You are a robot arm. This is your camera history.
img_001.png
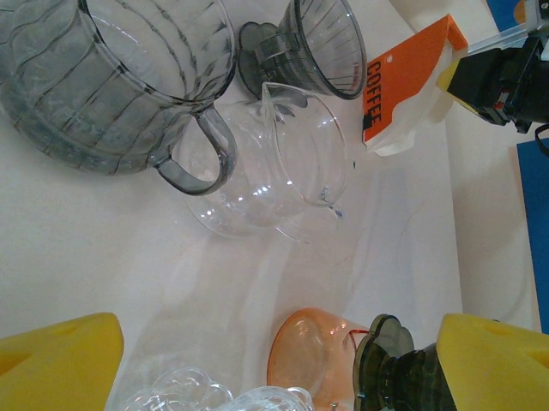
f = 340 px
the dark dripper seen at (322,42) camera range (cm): 32
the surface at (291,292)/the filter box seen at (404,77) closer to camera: surface at (291,292)
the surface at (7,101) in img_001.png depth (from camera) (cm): 16
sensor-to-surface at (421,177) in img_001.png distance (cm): 62
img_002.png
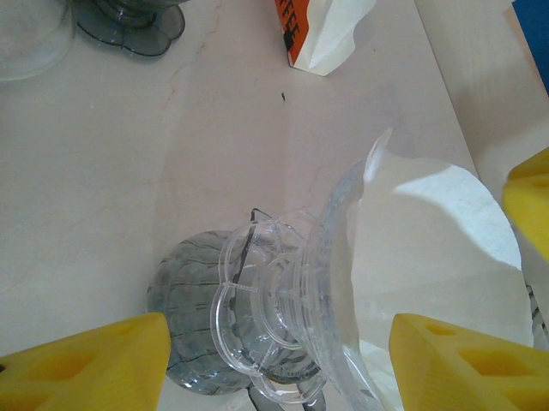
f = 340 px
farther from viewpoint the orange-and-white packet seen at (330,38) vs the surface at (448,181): orange-and-white packet seen at (330,38)
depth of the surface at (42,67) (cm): 23
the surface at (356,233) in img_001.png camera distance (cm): 43
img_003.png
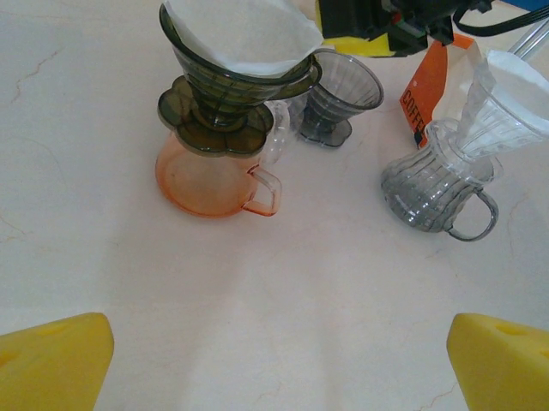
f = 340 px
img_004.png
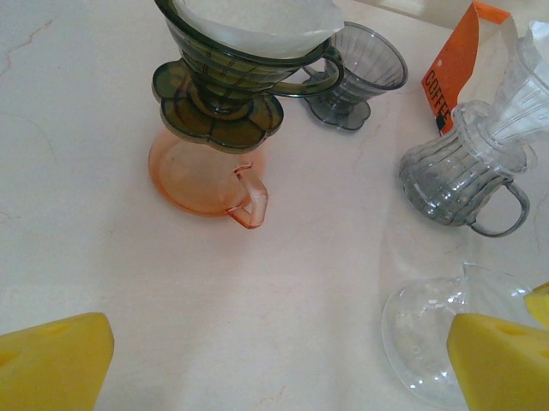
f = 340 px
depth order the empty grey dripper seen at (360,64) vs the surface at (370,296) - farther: empty grey dripper seen at (360,64)
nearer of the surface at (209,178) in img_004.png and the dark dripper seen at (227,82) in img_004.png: dark dripper seen at (227,82) in img_004.png
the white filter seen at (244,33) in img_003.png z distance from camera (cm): 23
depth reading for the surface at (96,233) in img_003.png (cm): 29
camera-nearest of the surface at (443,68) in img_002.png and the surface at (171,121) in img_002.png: surface at (171,121) in img_002.png
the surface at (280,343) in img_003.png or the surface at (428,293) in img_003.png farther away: surface at (428,293) in img_003.png
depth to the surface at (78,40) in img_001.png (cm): 13
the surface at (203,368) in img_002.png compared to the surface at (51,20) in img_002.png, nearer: surface at (203,368) in img_002.png
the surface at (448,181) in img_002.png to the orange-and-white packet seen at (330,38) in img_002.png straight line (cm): 29
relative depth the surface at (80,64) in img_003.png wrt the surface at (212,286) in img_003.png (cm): 8
